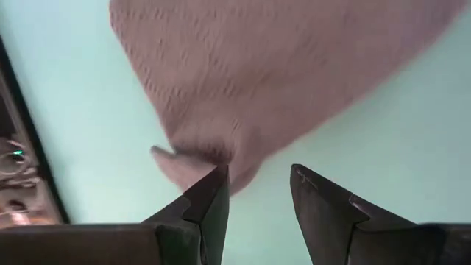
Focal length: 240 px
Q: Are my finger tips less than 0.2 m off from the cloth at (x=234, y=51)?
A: Yep.
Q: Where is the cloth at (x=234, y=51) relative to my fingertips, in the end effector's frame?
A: Left: 0.013 m, up: 0.053 m and forward: 0.083 m.
